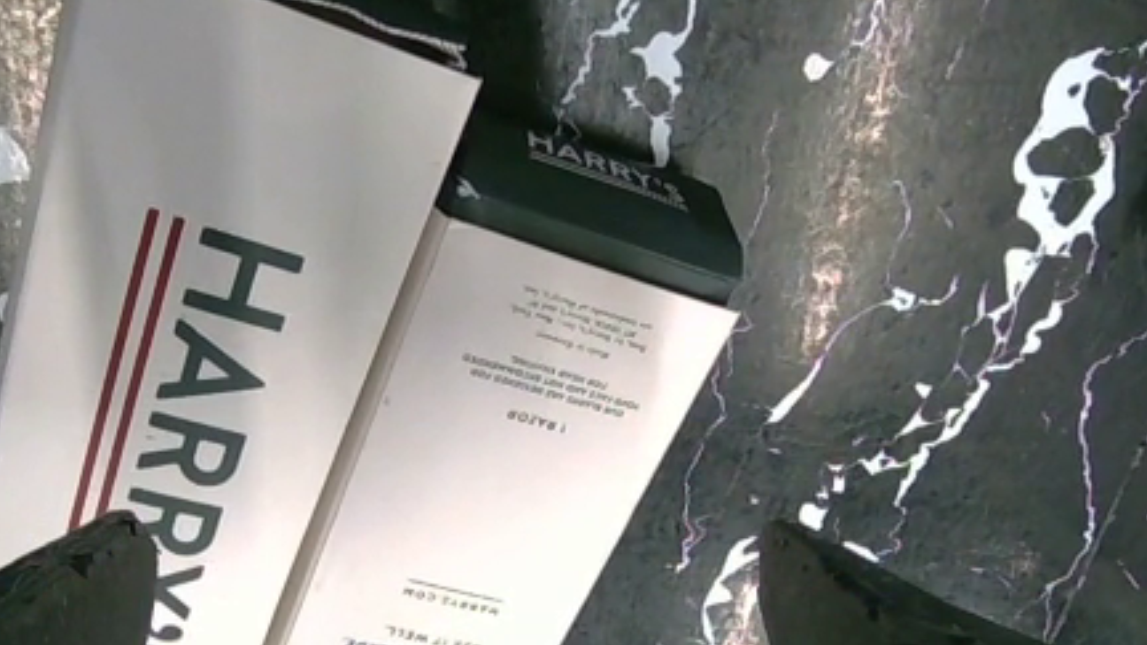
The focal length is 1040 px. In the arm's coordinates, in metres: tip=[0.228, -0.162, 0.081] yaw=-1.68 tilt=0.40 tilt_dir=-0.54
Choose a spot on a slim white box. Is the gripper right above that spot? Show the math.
Slim white box: pixel (545, 354)
Going straight down, the gripper lands at: (430, 421)
Gap right in the image ~ 0.020 m
Gap up in the image ~ 0.012 m
Image right, in the arm's axes = (cos(yaw), sin(yaw)) = (cos(-1.68), sin(-1.68)) = (-0.109, -0.994)
Image up, in the arm's axes = (-sin(yaw), cos(yaw)) = (0.994, -0.109)
Move = gap right * image right + gap up * image up = 0.020 * (-0.109, -0.994) + 0.012 * (0.994, -0.109) = (0.010, -0.021) m
New position = tip + move = (0.228, -0.162) + (0.010, -0.021) = (0.238, -0.183) m
Distance to move = sqrt(0.010**2 + (-0.021)**2) = 0.023 m
Lined up (within 0.02 m)? 0.023 >= 0.02, so no
